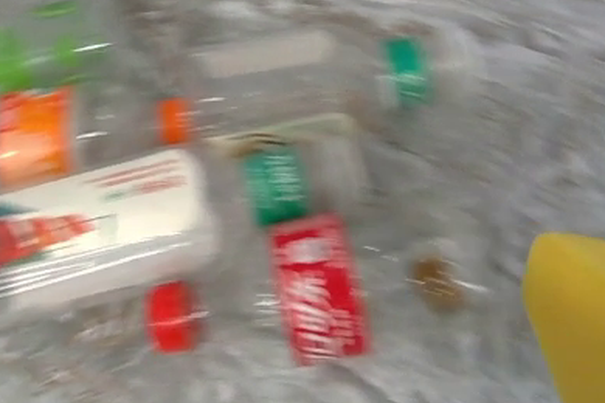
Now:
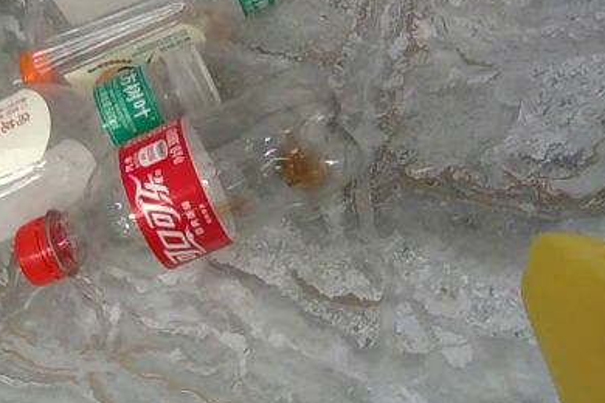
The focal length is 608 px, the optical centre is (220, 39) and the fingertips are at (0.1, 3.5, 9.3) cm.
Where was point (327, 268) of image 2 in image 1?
[455, 398]
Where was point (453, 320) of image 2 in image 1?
out of view
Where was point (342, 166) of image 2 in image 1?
[479, 294]
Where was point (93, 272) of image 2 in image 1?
[207, 342]
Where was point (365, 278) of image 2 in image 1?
out of view
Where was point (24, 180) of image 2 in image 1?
[168, 244]
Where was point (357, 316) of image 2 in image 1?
out of view
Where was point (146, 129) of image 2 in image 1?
[293, 216]
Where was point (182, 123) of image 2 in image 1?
[338, 223]
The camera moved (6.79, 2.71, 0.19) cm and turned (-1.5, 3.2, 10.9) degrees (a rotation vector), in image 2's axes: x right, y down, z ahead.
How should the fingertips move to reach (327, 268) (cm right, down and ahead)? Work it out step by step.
In image 1: (455, 398)
Lens distortion: small
Without the rotation = (455, 398) rotated by (1.5, -3.2, -10.9) degrees = (473, 324)
Disparity in x = 473 - 327 = 146 px
Pixels from centre = 473 - 220 = 253 px
Depth = (focal length * move right - pixels from centre * move ahead) / disparity = (608 * 6.79 - 253 * 0.19) / 146 = (4128.32 - 48.07) / 146 = 4080.25 / 146 = 27.9 cm
Right of the camera = (x - centre x) * depth / focal length = (327 - 220) * 27.9 / 608 = 4.9 cm
Down from the camera = (y - centre y) * depth / focal length = (268 - 39) * 27.9 / 608 = 10.5 cm
Offset = (right, down, depth) - fingertips = (4.9, 10.5, 27.9) - (0.1, 3.5, 9.3) = (4.8, 7.0, 18.6) cm
Would the fingertips close on that exact spot? no
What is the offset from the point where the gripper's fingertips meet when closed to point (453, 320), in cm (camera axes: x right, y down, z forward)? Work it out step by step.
In image 1: out of view, so can't triangulate
Estimated depth ~ 24.8 cm
Right of the camera ~ 9.6 cm
Down from the camera ~ 11.6 cm
Offset = (right, down, depth) - fingertips = (9.6, 11.6, 24.8) - (0.1, 3.5, 9.3) = (9.5, 8.1, 15.5) cm
Would the fingertips close on that exact spot? no
